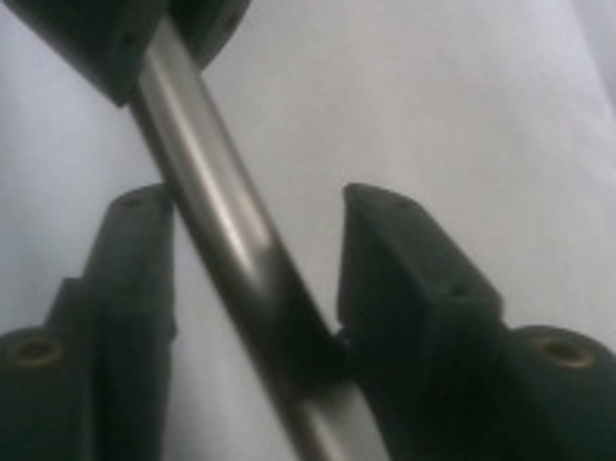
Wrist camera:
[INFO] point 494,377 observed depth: 7.5 centimetres
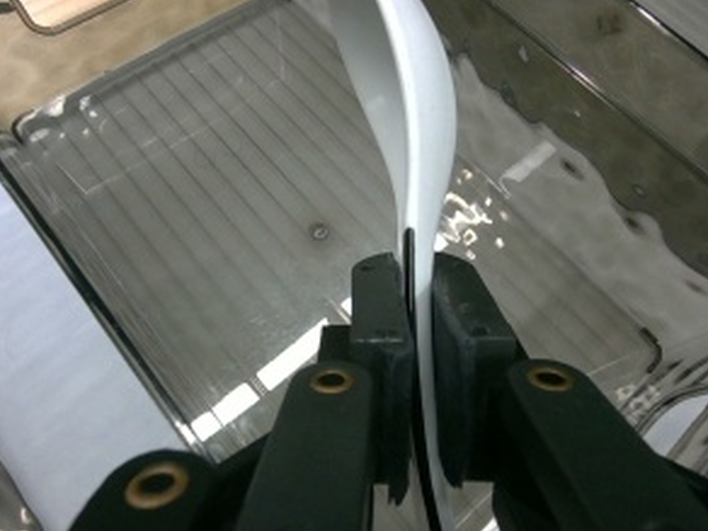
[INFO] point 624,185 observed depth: 17.0 centimetres
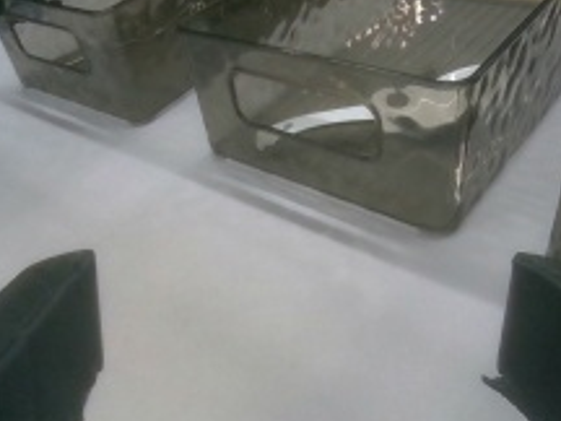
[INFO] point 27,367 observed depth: 6.9 centimetres
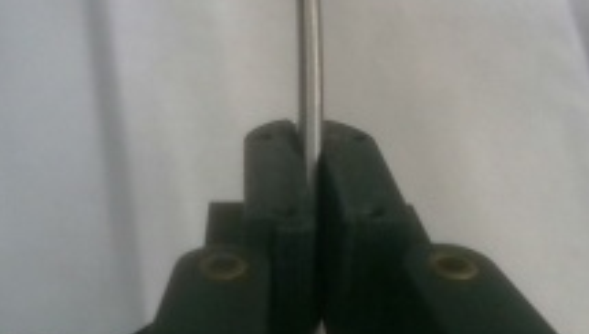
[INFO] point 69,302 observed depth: 12.9 centimetres
